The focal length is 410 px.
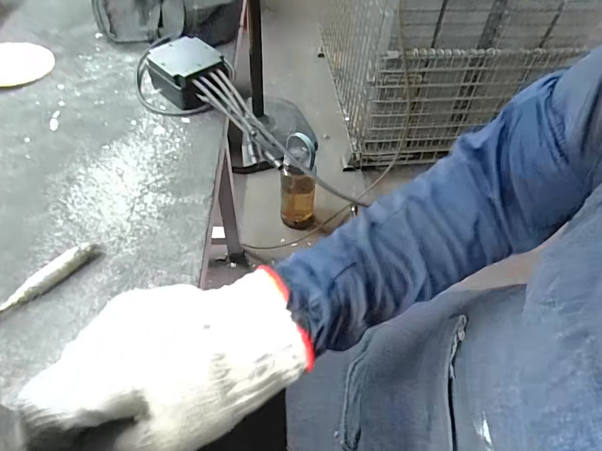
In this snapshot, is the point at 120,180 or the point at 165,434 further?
the point at 120,180

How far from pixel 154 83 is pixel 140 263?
0.916ft

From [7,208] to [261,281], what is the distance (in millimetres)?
313

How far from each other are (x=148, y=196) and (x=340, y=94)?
4.808 ft

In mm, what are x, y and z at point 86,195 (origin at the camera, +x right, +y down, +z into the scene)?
(-220, -31, 420)

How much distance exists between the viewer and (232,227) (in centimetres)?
116.4

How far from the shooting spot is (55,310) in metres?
0.340

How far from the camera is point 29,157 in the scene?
0.454 metres

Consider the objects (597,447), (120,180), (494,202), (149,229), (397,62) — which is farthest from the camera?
(397,62)

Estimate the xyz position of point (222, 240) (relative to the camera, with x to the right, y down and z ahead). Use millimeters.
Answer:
(-233, 43, 1215)

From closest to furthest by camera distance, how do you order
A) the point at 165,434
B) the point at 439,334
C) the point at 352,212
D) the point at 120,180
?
the point at 165,434
the point at 439,334
the point at 120,180
the point at 352,212

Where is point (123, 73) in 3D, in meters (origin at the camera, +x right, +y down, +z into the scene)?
(-0.245, -0.210, 0.565)

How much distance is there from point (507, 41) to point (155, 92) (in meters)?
1.115

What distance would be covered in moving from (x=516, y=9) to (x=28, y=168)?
1.307 m

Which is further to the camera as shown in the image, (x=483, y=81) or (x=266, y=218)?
(x=266, y=218)

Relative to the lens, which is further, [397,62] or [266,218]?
[266,218]

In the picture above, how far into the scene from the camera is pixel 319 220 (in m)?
1.360

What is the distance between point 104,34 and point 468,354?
64.9cm

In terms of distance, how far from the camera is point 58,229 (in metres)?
0.392

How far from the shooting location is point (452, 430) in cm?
28.2

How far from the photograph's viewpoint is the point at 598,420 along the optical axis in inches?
6.37

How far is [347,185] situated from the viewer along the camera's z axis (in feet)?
5.114

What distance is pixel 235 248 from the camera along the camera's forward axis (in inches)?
49.53
